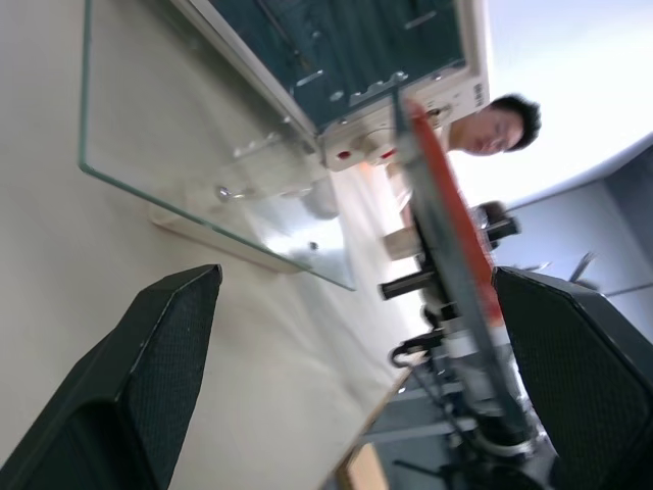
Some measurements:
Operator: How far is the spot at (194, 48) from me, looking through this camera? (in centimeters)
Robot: approximately 26.0 cm
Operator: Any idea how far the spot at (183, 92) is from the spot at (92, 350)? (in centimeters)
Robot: approximately 20.8 cm
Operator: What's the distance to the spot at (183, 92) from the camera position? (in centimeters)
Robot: approximately 23.6 cm
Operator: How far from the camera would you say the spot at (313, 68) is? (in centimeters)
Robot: approximately 37.9 cm
